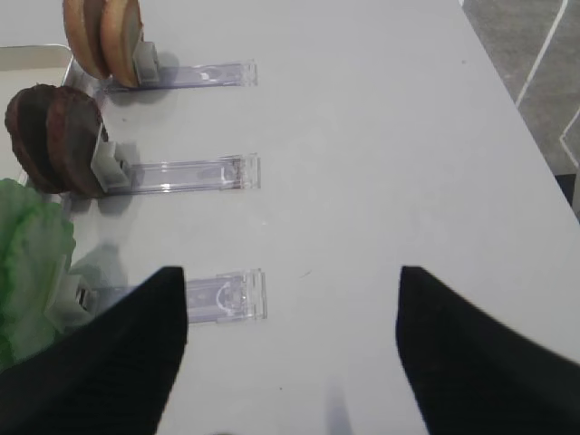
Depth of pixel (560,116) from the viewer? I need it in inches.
55.0 inches
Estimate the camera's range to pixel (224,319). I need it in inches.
13.1 inches
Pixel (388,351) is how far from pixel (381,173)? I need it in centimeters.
16.6 centimeters
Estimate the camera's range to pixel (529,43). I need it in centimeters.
162.3 centimeters
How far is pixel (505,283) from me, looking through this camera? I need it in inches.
13.6 inches
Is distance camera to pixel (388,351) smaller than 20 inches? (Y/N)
Y
